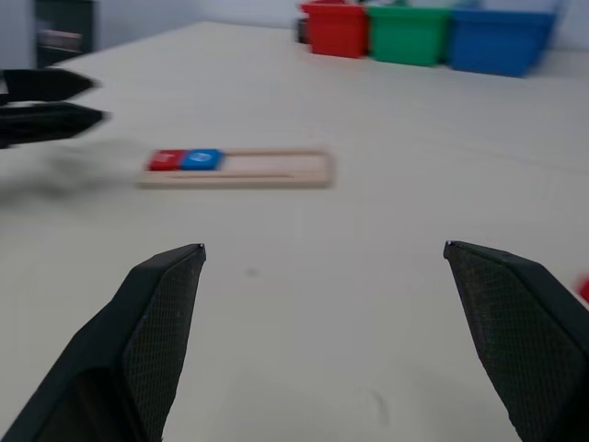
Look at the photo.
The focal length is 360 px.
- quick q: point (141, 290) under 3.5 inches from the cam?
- yes
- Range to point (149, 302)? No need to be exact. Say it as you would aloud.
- three inches
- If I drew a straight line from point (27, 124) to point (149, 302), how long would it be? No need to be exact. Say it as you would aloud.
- eleven inches
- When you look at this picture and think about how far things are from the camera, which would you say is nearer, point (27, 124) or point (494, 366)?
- point (494, 366)
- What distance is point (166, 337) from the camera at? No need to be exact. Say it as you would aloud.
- three inches
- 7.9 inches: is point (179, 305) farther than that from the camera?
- no
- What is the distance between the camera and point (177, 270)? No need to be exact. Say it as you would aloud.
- three inches
